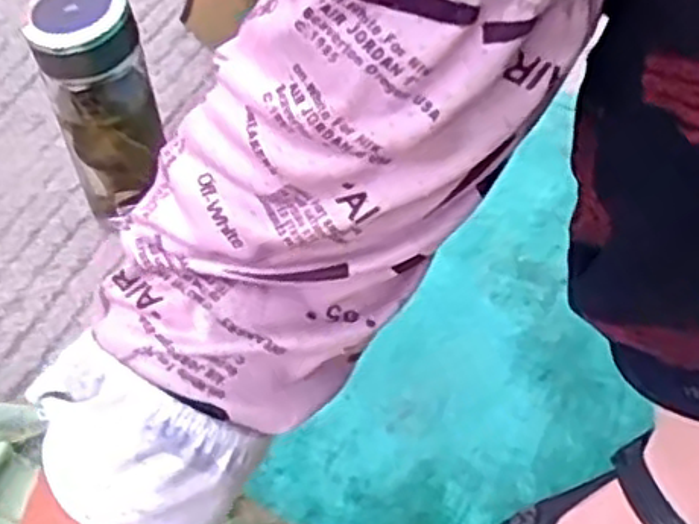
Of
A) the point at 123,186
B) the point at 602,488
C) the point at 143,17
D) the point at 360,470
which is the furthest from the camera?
the point at 143,17

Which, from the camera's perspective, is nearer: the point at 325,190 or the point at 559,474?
the point at 325,190

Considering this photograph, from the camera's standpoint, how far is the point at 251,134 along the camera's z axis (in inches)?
11.00

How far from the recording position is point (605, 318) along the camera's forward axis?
1.142ft

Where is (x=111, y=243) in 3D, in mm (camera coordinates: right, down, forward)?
(-182, -14, 688)

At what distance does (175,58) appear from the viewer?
83.6 centimetres

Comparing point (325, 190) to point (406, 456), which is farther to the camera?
point (406, 456)

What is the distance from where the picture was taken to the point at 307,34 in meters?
0.246

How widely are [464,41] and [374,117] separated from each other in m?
0.032

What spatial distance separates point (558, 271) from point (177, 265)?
409mm

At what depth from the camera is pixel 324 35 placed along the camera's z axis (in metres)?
0.244

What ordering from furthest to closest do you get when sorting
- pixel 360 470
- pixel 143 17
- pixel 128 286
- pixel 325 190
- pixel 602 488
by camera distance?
pixel 143 17
pixel 360 470
pixel 602 488
pixel 128 286
pixel 325 190

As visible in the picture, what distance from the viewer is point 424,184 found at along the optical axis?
10.94 inches

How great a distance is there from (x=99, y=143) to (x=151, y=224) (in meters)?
0.343

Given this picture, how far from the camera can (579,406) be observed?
0.595 metres

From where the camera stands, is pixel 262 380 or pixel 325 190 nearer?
pixel 325 190

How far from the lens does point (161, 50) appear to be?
83.9 cm

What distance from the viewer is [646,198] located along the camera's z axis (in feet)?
0.945

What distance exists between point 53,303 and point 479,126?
47.4 cm

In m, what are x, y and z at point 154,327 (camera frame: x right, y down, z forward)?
(-0.067, 0.022, 0.308)

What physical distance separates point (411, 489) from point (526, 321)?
147 mm

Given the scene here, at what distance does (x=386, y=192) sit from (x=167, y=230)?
0.079 metres

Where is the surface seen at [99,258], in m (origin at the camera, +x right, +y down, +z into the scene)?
(-0.191, -0.002, 0.687)
